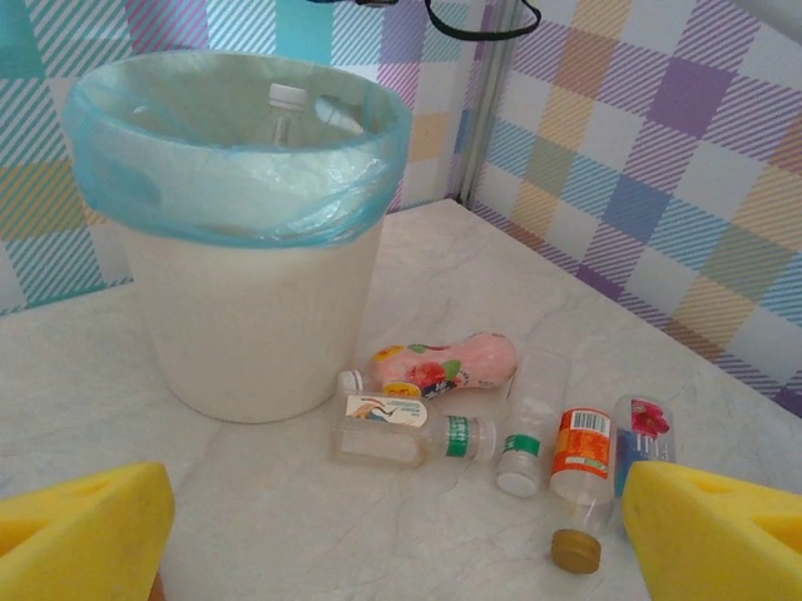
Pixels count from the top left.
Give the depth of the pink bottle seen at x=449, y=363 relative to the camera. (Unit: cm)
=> about 53.4 centimeters
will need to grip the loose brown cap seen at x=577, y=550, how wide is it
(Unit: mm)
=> about 38 millimeters
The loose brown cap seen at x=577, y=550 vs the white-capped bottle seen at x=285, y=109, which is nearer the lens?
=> the loose brown cap
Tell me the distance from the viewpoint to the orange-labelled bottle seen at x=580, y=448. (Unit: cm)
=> about 46.7 centimeters
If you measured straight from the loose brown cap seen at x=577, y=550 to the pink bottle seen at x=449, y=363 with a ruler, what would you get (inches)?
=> about 8.3 inches
